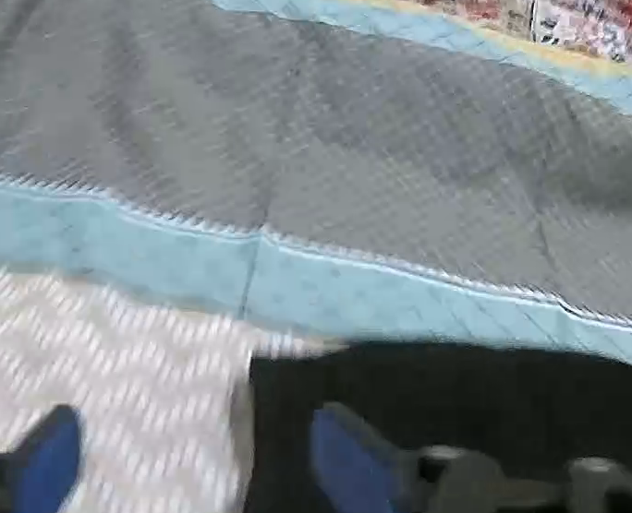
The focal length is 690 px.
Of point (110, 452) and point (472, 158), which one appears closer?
point (110, 452)

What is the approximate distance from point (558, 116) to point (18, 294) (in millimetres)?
434

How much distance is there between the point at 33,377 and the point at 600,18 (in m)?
0.78

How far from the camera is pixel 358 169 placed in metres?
0.51

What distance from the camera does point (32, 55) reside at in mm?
510

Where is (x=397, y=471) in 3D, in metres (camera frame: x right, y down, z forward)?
(0.013, 0.033, 0.103)

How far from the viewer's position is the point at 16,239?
1.493 ft

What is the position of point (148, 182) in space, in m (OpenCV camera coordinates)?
(-0.122, -0.055, 0.494)

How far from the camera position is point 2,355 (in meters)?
0.39

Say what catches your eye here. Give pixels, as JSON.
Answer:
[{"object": "black pants", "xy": [589, 421]}]

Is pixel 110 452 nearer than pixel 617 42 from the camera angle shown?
Yes

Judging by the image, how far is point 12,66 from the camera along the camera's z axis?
504mm

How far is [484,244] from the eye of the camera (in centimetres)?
50.8

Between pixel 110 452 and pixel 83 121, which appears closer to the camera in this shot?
pixel 110 452

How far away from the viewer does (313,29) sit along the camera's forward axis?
0.55 metres

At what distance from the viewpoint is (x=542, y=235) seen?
1.673 ft

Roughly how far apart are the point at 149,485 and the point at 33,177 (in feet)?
0.84

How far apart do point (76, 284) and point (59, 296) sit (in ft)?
0.05
